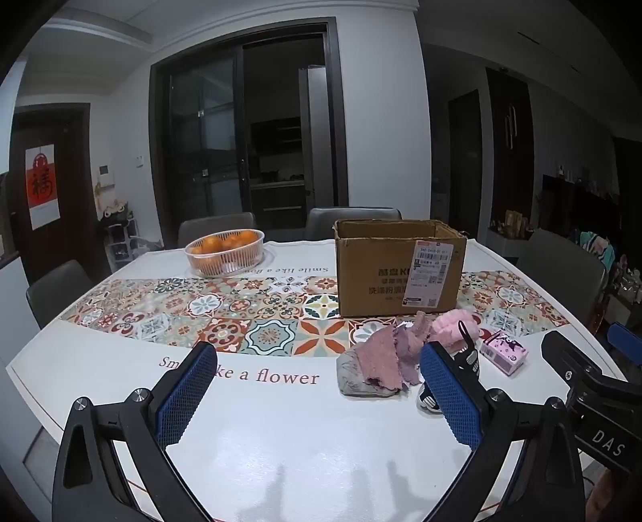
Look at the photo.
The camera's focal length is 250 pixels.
1. Length of the straight line joining the spot at 456,135 and the spot at 159,153 in m? No need to be exact.
3.7 m
2. Length of the straight line joining the spot at 459,213 and the spot at 301,228 in m? No need to be exact.
2.3 m
3. Length of the straight line joining the spot at 412,176 and the spot at 305,131 in m? No need to be exact.
0.9 m
4. What's the range from the camera to the spot at 459,213 in m? No need to be exact.
3.1 m
